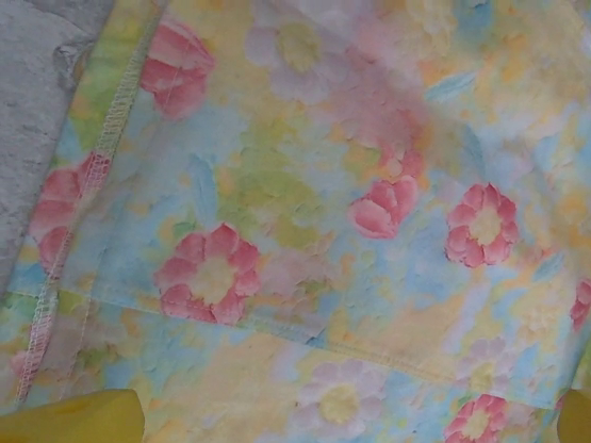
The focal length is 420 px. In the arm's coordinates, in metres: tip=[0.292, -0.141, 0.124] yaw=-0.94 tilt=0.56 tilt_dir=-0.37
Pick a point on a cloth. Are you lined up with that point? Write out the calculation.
Cloth: pixel (349, 229)
Spot straight below the gripper: (235, 300)
Error right in the image ≈ 0.058 m
Error up in the image ≈ 0.030 m
Image right, in the arm's axes = (cos(yaw), sin(yaw)) = (cos(-0.94), sin(-0.94)) = (0.590, -0.808)
Image up, in the arm's axes = (-sin(yaw), cos(yaw)) = (0.808, 0.590)
Move = error right * image right + error up * image up = 0.058 * (0.590, -0.808) + 0.030 * (0.808, 0.590) = (0.058, -0.029) m
Goal = tip + move = (0.292, -0.141) + (0.058, -0.029) = (0.350, -0.170) m
Distance to move = sqrt(0.058^2 + (-0.029)^2) = 0.065 m
Lined up (within 0.02 m)? 0.065 >= 0.02, so no
